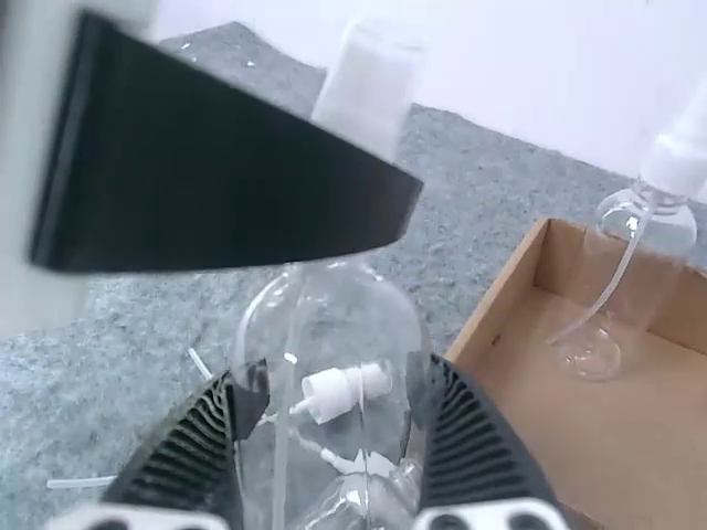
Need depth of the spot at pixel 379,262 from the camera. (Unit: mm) 313 millimeters
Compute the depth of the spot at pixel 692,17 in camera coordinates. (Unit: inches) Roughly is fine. 13 inches
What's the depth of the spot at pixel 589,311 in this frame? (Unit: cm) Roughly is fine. 24 centimeters
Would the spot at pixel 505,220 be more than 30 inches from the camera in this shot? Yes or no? no
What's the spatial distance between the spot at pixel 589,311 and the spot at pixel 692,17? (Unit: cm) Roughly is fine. 23 centimeters
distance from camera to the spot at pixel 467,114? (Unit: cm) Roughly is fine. 46 centimeters
